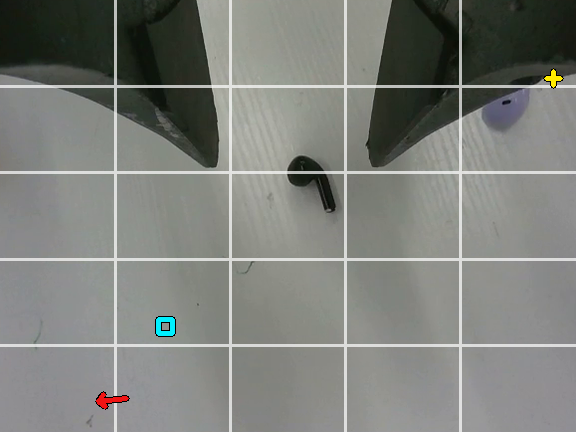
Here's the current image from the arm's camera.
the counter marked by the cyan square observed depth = 21 cm
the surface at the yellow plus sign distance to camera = 18 cm
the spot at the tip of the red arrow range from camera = 22 cm
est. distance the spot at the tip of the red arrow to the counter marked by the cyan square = 6 cm
